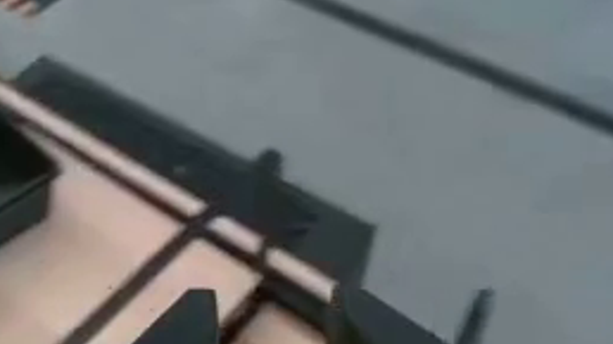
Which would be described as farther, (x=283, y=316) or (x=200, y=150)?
(x=200, y=150)

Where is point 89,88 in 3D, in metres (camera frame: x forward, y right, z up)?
(1.149, -0.336, 0.128)

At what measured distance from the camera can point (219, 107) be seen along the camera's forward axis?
6.578ft

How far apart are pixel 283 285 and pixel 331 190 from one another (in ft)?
4.128

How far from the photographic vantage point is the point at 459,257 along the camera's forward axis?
5.667ft

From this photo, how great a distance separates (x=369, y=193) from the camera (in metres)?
1.839

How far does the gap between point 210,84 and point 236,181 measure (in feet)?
3.509

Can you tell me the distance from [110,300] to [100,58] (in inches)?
66.37

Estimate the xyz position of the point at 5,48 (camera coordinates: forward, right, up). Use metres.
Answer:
(2.117, -0.867, 0.358)

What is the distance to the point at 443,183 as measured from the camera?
1876 mm

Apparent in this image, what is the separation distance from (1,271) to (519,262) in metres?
1.372

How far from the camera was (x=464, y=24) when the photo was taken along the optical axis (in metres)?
2.327

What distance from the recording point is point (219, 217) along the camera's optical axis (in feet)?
2.059

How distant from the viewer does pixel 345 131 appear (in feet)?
6.475

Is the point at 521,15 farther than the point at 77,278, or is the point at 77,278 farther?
the point at 521,15

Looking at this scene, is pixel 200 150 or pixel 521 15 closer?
pixel 200 150

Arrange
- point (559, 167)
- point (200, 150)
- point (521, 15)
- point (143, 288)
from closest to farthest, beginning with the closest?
point (143, 288) < point (200, 150) < point (559, 167) < point (521, 15)

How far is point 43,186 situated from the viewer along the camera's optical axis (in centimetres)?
54.2

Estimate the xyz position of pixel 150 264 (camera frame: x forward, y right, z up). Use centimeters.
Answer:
(56.3, -11.7, -6.9)

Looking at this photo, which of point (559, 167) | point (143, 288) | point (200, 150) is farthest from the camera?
point (559, 167)

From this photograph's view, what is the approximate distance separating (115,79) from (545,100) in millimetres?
1146

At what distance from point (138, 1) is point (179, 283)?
1.902 metres

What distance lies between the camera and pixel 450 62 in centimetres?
220.1
